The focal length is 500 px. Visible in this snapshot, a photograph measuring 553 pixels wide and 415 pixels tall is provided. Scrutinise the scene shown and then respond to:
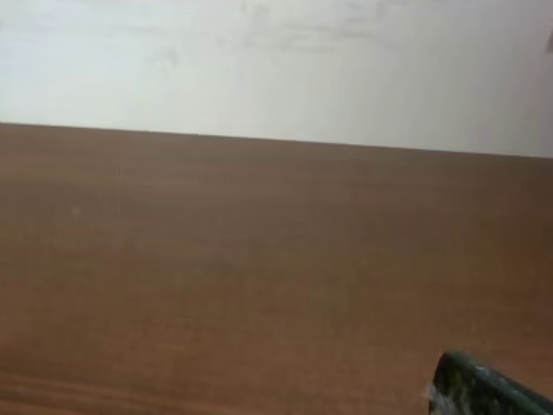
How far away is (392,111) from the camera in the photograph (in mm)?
620

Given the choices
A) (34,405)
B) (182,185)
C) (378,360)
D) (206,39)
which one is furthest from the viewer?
(206,39)

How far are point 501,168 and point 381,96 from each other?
0.162m

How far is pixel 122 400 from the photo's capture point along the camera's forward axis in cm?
28.0

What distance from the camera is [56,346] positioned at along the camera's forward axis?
30.5cm

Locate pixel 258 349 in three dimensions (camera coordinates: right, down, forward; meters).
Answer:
(-0.013, 0.093, 0.329)

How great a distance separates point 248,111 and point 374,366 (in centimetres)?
36.4

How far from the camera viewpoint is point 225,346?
12.89 inches

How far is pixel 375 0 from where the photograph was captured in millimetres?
555

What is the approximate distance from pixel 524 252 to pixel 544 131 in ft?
0.776

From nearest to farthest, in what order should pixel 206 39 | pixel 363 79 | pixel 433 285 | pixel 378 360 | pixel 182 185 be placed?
pixel 378 360, pixel 433 285, pixel 182 185, pixel 206 39, pixel 363 79

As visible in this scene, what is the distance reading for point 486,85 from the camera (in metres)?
0.610

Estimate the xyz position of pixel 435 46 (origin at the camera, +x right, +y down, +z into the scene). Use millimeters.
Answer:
(173, -179, 585)

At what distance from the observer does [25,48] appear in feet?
1.805

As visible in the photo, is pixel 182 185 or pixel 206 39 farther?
pixel 206 39

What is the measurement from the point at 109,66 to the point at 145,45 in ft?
0.168

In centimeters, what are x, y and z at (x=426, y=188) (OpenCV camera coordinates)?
(15.5, -2.1, 56.2)

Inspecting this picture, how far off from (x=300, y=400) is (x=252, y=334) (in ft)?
0.189

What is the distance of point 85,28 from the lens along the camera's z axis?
0.545 meters

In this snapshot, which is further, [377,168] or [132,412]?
[377,168]

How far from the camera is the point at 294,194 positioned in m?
0.516

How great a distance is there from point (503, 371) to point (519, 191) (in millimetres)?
287

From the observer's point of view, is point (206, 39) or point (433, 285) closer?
point (433, 285)
